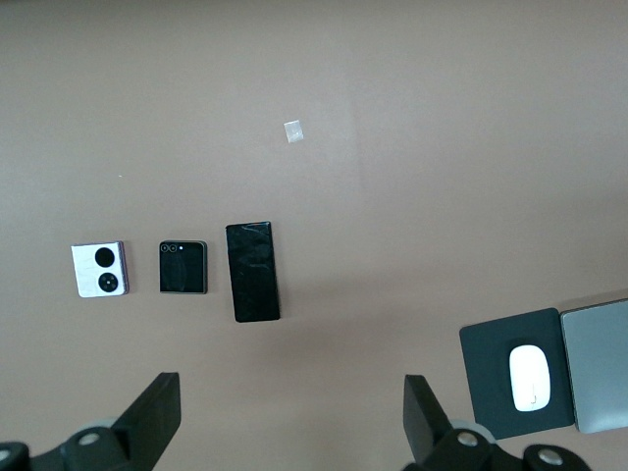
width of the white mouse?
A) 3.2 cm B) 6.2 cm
B) 6.2 cm
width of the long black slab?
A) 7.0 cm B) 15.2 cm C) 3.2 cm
A) 7.0 cm
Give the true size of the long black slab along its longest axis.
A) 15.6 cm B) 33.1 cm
A) 15.6 cm
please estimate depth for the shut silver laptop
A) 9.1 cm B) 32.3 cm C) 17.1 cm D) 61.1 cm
D) 61.1 cm
